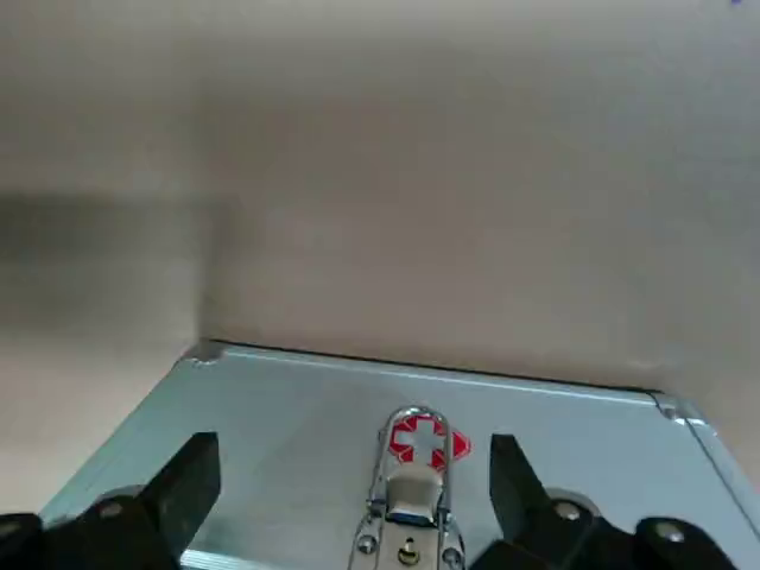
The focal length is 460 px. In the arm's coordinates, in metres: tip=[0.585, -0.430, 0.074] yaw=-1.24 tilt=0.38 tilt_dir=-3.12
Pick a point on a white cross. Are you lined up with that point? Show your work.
White cross: pixel (426, 441)
Going straight down, the gripper lands at: (385, 324)
Offset right in the image ≈ 0.024 m
Offset up in the image ≈ -0.014 m
Image right, in the arm's axes = (cos(yaw), sin(yaw)) = (cos(-1.24), sin(-1.24)) = (0.325, -0.946)
Image up, in the arm's axes = (-sin(yaw), cos(yaw)) = (0.946, 0.325)
Move = offset right * image right + offset up * image up = 0.024 * (0.325, -0.946) + (-0.014) * (0.946, 0.325) = (-0.005, -0.027) m
Target = tip + move = (0.585, -0.430) + (-0.005, -0.027) = (0.580, -0.457) m
Length of the move = sqrt((-0.005)^2 + (-0.027)^2) = 0.027 m
Lined up (within 0.02 m)? 0.027 >= 0.02, so no
